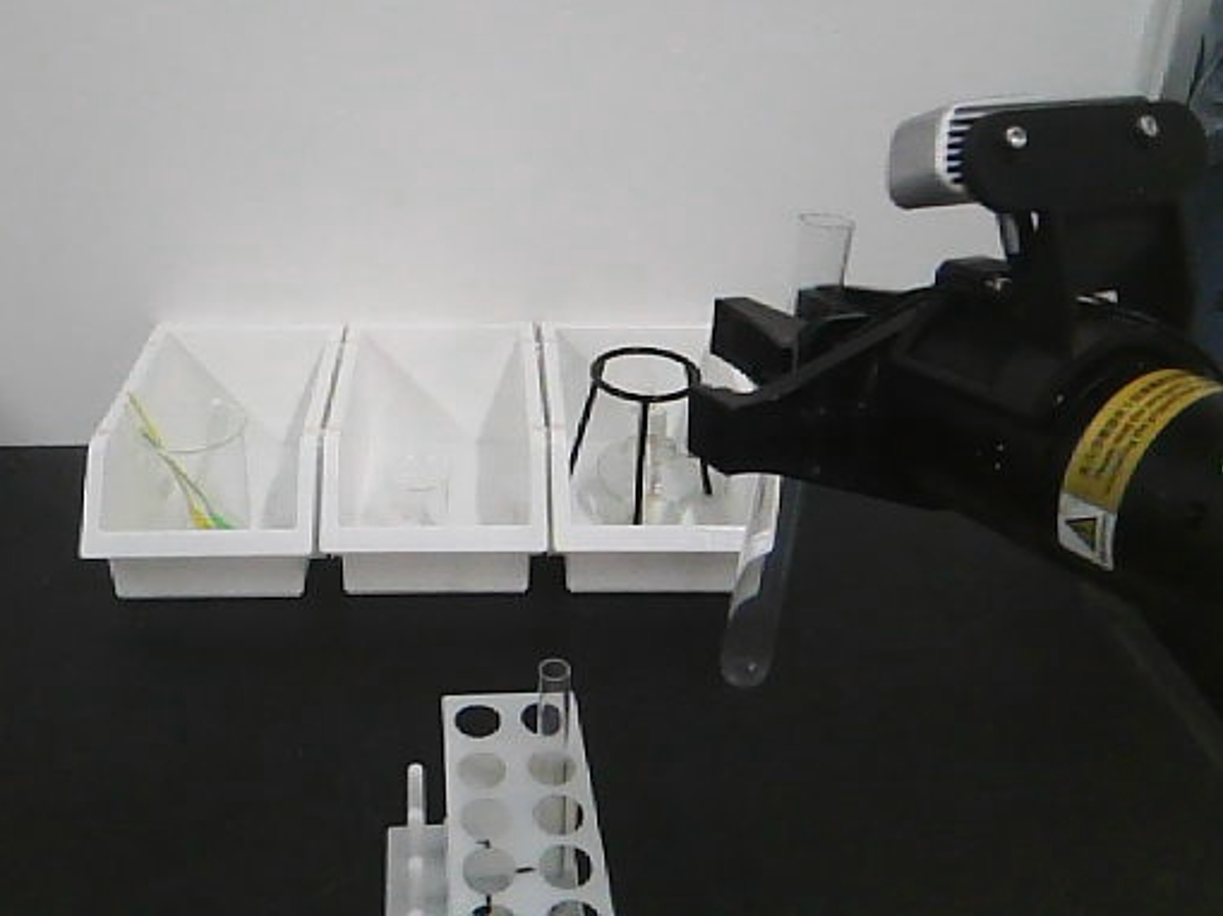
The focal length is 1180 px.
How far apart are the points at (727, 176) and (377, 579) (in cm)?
41.0
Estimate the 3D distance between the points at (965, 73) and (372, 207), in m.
0.47
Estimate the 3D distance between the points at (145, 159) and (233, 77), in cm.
9.7
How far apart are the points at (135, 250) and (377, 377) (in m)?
0.22
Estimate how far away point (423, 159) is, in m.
0.92
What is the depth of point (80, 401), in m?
1.01
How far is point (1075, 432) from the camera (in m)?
0.28
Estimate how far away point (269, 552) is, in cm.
79.5
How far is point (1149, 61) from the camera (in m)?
0.90
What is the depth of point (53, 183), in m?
0.93
